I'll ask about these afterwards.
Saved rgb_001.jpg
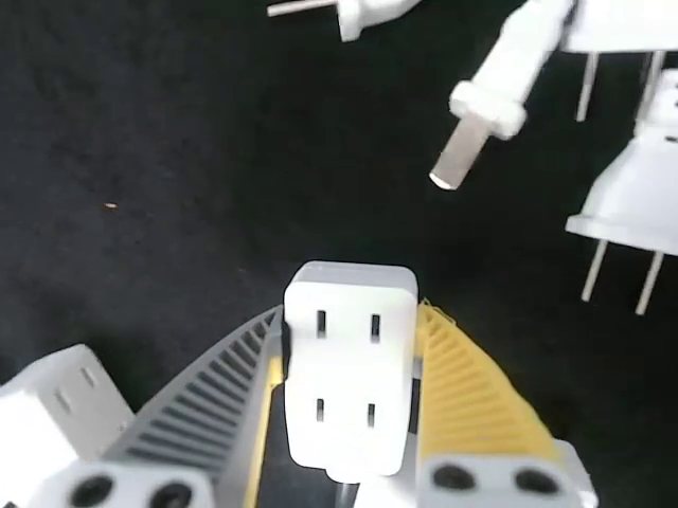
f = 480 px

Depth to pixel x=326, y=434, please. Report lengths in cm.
12.0 cm
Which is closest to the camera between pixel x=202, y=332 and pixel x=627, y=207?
pixel x=627, y=207
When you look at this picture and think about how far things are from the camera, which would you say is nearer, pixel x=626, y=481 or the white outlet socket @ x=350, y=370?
the white outlet socket @ x=350, y=370
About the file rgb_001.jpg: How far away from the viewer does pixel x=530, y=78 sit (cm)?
9.9 cm
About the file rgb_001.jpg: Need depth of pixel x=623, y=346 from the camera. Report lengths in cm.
12.8 cm
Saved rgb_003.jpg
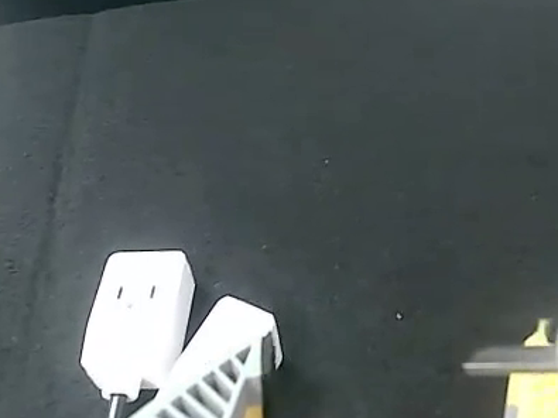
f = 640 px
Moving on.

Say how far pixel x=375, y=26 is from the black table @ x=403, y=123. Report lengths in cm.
9.7 cm
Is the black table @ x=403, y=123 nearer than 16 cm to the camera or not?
no
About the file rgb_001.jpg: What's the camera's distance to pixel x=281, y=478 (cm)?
15.6 cm
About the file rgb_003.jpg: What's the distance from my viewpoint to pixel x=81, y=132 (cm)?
34.1 cm
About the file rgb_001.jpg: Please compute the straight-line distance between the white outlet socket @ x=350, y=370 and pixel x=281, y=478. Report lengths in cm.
6.5 cm
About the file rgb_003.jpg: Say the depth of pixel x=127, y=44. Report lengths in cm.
40.3 cm
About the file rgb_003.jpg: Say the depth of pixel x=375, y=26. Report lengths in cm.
39.9 cm
